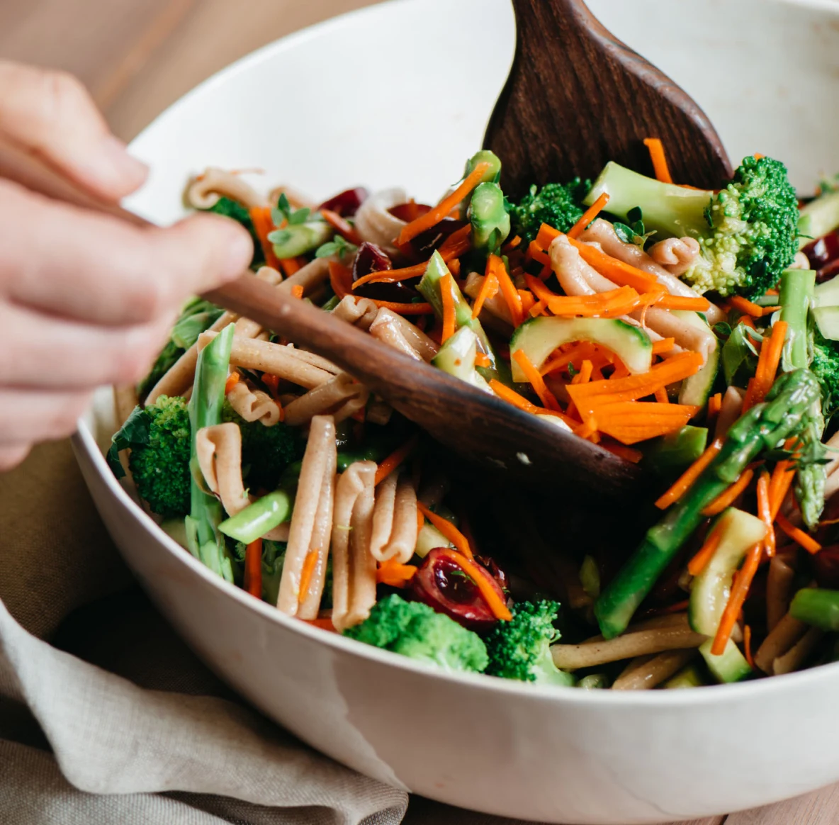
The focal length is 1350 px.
grip width for the green broccoli at pixel 717,222 (centimeters): 4
the sliced cucumber with green skin at pixel 580,329 major axis length (centimeters): 4
range to the shredded carrot at pixel 737,598 (centimeters): 31
the asparagus spear at pixel 702,492 long side (centimeters): 8
